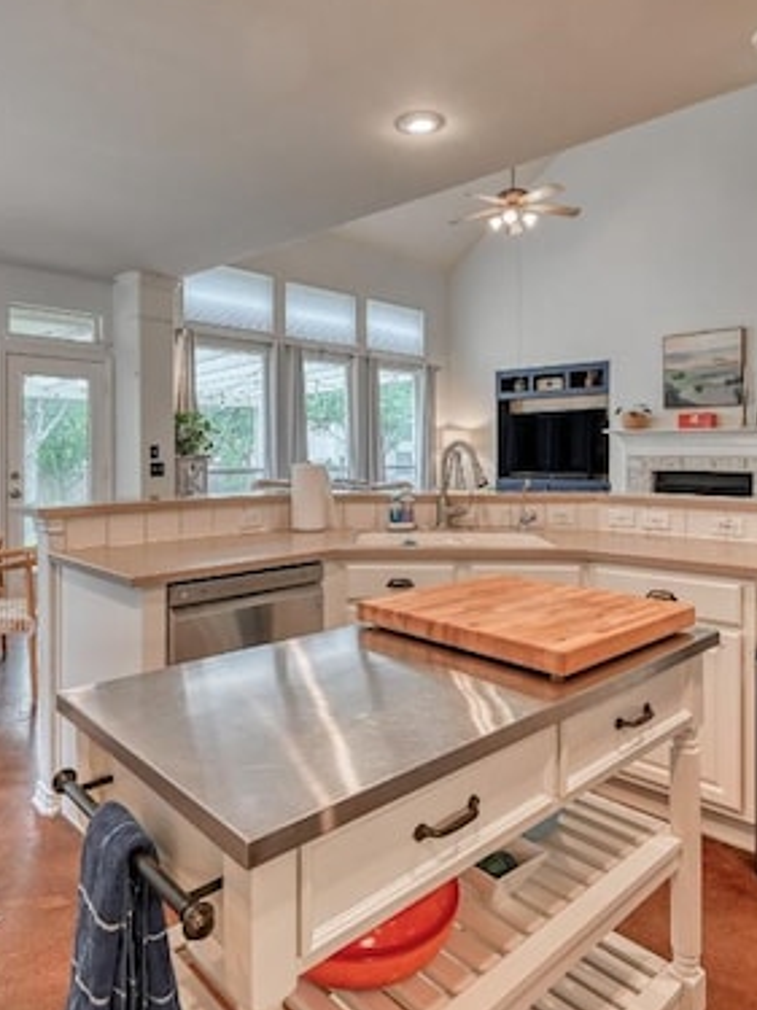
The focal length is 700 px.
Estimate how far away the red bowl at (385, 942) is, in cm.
104.1
